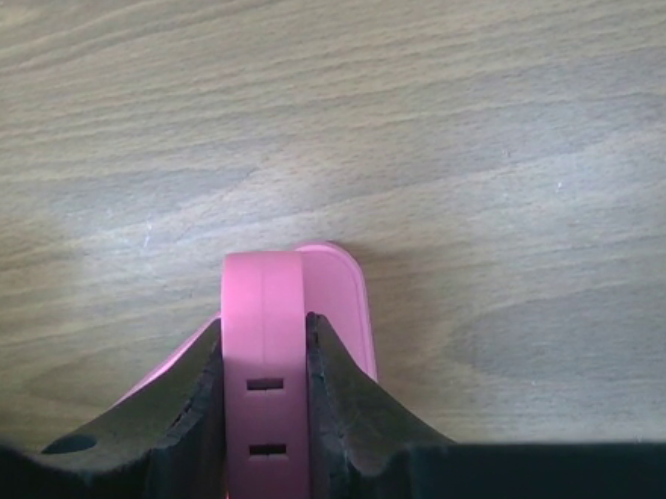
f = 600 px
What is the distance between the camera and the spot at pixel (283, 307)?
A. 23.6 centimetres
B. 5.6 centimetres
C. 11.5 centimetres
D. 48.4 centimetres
C
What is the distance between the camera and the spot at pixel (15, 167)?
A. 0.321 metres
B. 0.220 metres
B
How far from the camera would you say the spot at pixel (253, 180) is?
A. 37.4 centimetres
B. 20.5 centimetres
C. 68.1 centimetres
B
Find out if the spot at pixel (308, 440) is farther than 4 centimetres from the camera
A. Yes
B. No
A
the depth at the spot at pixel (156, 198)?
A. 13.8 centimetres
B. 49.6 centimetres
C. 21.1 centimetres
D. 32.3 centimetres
C
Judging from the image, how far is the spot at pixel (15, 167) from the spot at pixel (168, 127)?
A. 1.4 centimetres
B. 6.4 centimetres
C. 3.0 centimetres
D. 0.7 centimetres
B
